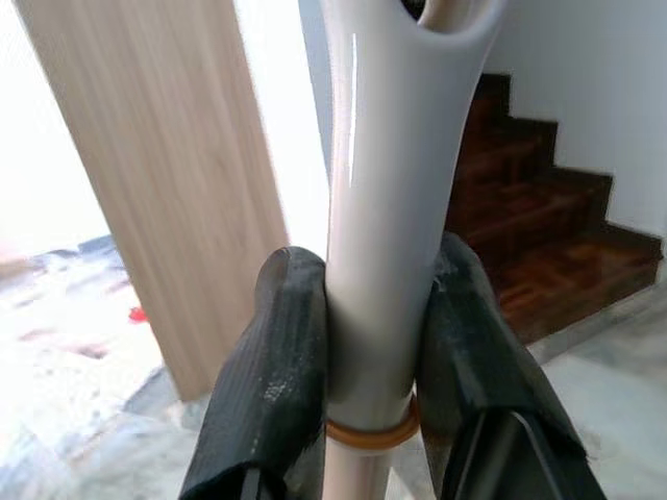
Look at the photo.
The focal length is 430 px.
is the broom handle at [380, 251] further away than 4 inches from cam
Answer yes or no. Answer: No
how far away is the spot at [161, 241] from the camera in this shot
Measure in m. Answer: That's 1.01 meters.
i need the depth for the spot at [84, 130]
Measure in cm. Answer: Looks like 88 centimeters.
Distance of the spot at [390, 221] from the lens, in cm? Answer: Roughly 7 centimeters.
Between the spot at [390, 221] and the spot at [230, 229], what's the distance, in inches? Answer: I get 41 inches.
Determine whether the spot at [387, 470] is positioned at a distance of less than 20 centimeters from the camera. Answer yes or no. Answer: Yes
